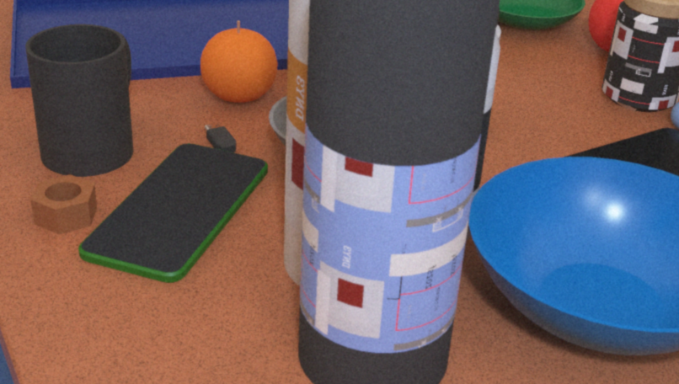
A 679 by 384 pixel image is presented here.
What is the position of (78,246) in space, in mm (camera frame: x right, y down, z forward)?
(-170, 35, 637)

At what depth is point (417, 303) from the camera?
0.501 m

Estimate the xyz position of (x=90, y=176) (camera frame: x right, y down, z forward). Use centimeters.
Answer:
(-18.4, -1.2, 72.1)

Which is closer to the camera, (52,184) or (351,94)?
(351,94)

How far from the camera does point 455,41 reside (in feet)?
1.393

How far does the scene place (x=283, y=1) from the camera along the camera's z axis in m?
1.019

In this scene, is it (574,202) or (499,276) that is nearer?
(499,276)

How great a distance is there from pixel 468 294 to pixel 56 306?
257mm

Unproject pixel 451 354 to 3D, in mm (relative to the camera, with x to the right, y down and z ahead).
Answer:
(66, 96, 575)

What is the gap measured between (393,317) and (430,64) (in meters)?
0.143

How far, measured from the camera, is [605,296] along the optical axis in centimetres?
62.2

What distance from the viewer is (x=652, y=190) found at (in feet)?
2.163

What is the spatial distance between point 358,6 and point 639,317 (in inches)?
11.98

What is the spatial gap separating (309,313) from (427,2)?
195 mm

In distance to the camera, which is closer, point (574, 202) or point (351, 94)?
point (351, 94)

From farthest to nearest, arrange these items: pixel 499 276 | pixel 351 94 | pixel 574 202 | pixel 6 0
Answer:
1. pixel 6 0
2. pixel 574 202
3. pixel 499 276
4. pixel 351 94

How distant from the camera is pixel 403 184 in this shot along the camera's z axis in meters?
0.458

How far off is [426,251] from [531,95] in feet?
1.380

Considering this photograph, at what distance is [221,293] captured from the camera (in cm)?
61.3

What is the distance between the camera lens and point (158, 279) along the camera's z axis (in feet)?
2.027

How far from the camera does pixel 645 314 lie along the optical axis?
609mm

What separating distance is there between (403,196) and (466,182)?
3.8 centimetres

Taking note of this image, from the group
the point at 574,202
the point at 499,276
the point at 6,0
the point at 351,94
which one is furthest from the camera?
the point at 6,0
